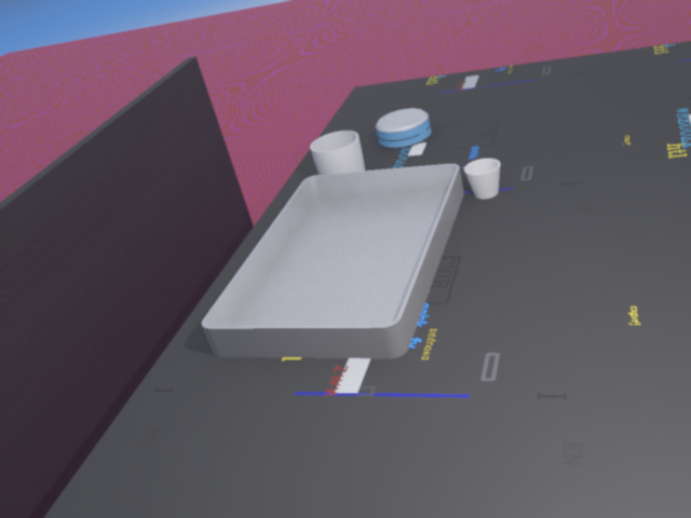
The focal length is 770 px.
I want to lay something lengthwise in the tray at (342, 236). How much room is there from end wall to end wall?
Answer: 35 centimeters.
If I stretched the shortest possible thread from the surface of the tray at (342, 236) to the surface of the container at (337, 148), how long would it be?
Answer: 2 centimeters.
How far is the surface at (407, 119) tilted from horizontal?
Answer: 1 deg.
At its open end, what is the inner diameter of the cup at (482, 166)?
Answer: 4 centimeters.
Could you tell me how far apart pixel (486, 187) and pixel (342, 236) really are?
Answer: 20 centimeters.
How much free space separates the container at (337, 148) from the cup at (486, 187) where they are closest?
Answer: 18 centimeters.
